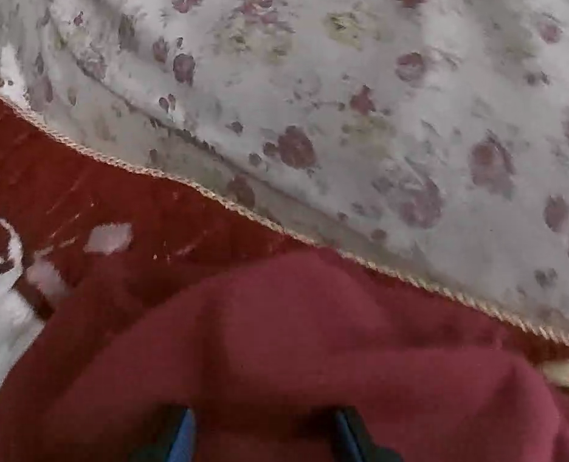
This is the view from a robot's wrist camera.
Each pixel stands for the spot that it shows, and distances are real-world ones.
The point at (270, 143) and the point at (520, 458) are 202 mm apart.
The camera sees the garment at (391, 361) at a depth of 111 mm.
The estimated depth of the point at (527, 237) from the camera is 173 mm.
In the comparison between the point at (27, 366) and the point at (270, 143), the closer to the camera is the point at (27, 366).
